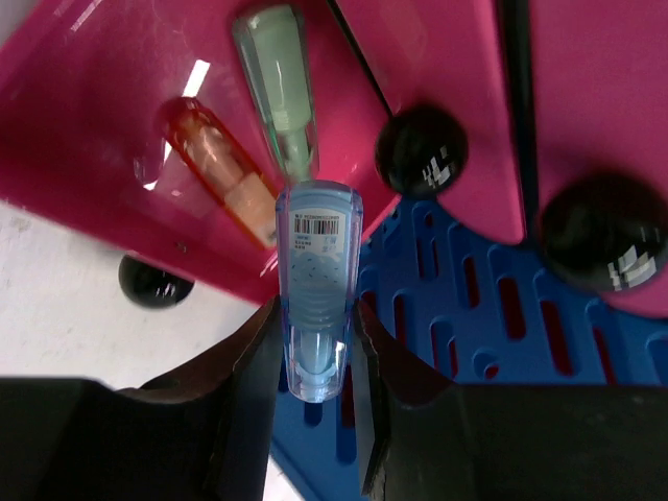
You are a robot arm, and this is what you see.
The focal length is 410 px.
### Estimate the real-world distance between the green tube at (277,84) and the orange tube at (214,167). No need to be exact.
0.04 m.

### Is the orange tube at (214,167) nearer the camera than the light blue barcoded tube at (315,282) is? Write 1 for yes and 0 for no.
0

### Straight-line distance, the surface at (442,225) to the light blue barcoded tube at (315,282)? No need to be exact.
0.13 m.

### Does the green tube at (277,84) or the surface at (646,191) sit farther from the camera?
The green tube at (277,84).

### Check whether the distance from the camera to the tray at (84,115) is below 0.09 m. Write 1 for yes and 0 for no.
0

